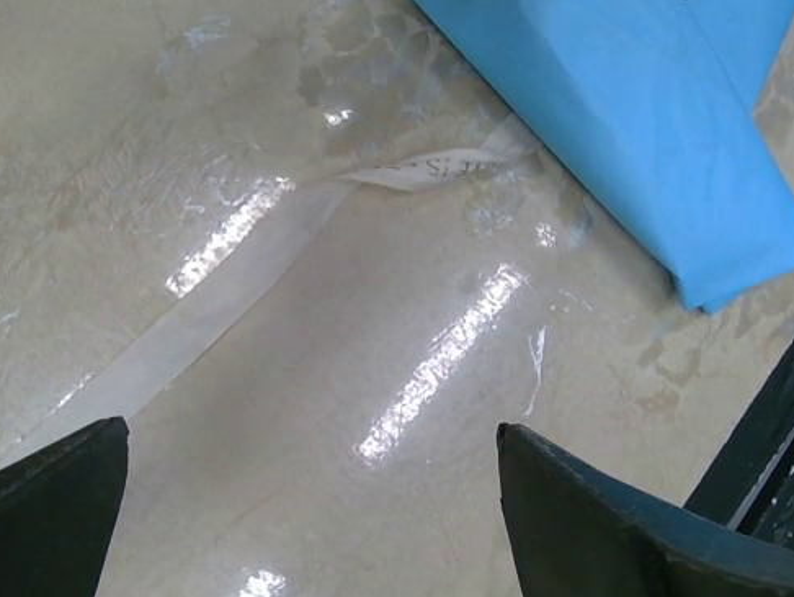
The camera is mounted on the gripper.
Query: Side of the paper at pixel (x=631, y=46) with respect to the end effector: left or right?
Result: right
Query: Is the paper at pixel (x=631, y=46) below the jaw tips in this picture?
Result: no
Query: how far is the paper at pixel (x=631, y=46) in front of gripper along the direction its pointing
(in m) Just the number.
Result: 0.207
